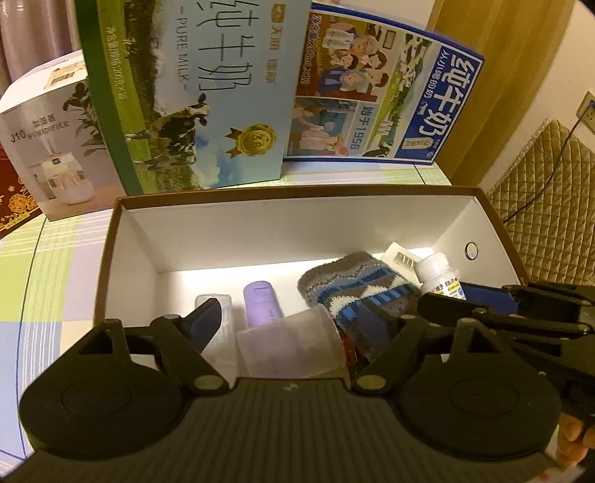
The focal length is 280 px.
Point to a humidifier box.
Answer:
(48, 148)

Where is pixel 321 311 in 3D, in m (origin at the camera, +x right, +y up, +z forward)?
(0.025, -0.061, 0.219)

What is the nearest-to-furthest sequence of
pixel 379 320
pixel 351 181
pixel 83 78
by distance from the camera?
pixel 379 320
pixel 83 78
pixel 351 181

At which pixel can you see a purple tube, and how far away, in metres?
(261,302), 0.242 metres

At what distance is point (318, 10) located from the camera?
8.54 inches

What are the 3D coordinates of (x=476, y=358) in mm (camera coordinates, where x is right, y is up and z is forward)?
(53, -35, 60)

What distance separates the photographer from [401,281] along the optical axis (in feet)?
0.79

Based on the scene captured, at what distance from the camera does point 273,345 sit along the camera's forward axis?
208 millimetres

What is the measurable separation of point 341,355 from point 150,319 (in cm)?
17.2

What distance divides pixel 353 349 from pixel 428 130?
0.35 metres

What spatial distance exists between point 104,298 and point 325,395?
15.2 cm

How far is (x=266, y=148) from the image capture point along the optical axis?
317mm

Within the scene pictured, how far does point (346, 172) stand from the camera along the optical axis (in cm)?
40.1

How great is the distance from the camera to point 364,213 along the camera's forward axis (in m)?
0.24

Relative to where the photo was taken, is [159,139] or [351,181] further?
[351,181]

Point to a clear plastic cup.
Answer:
(290, 347)

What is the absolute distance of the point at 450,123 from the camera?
1.217 ft

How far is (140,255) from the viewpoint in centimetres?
21.9

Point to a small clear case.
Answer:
(219, 334)

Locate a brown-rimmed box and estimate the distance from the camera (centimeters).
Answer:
(297,191), 20.8 centimeters

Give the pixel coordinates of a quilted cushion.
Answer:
(551, 207)

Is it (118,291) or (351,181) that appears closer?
(118,291)

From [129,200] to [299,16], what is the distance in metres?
0.21
